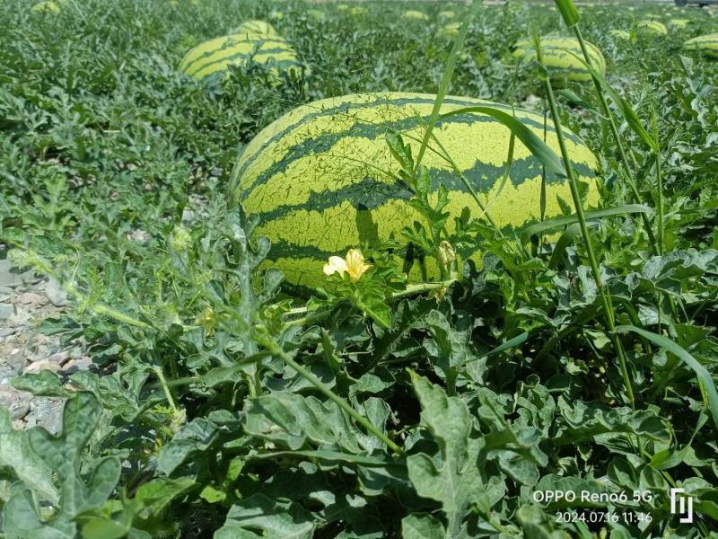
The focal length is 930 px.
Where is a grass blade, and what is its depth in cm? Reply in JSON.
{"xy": [574, 218], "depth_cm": 78.1}
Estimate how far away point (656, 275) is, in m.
0.801
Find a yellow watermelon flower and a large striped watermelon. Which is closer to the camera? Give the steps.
Yellow watermelon flower: at (347, 265), depth ≈ 88.4 cm
Large striped watermelon: at (359, 184), depth ≈ 99.4 cm
Comparison: 88.4 < 99.4
Closer: yellow watermelon flower
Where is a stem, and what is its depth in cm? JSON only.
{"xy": [587, 239], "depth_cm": 73.6}
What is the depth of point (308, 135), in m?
1.052
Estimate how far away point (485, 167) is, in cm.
101.3
